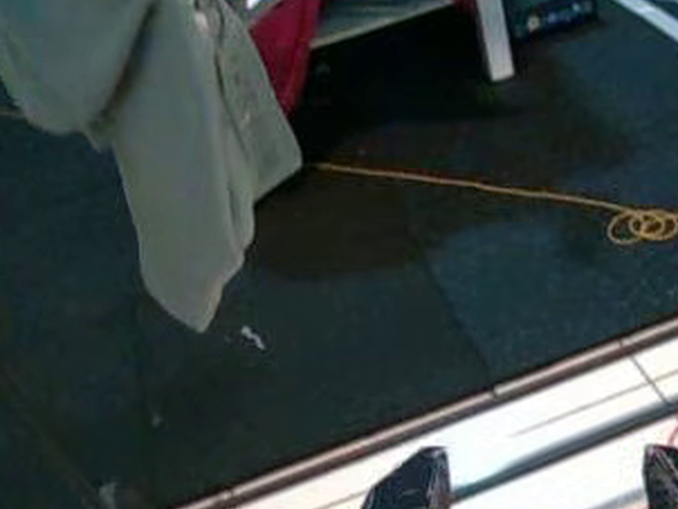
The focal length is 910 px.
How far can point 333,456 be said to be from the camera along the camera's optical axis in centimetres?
117.4

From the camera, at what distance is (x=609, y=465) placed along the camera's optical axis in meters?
1.033

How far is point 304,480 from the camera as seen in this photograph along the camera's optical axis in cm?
105.8

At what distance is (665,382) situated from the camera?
110.2 cm

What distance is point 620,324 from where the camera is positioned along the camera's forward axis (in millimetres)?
1202

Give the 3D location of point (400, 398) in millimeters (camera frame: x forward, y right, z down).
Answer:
(1210, 83, 192)

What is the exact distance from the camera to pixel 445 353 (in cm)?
125.7

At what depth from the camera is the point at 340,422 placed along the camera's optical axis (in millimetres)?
1204

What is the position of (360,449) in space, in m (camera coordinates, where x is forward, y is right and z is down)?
(1.053, 0.025, 0.227)

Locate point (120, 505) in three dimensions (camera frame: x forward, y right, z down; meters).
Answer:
(1.036, -0.242, 0.281)

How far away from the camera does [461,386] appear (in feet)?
3.929

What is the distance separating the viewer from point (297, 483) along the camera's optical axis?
1.055 metres
